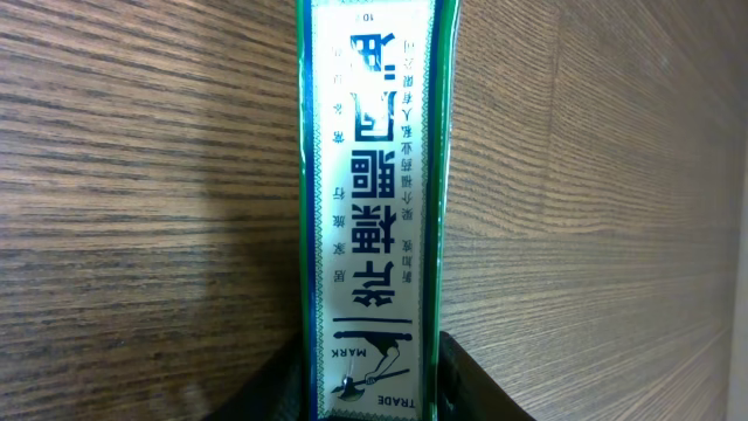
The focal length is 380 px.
Gripper-to-green packet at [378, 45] alignment offset, please.
right by 0.1 inches, then up by 2.7 inches

Project the fingertip-to-green packet vector onto the approach axis: how long is it?
0.2 inches

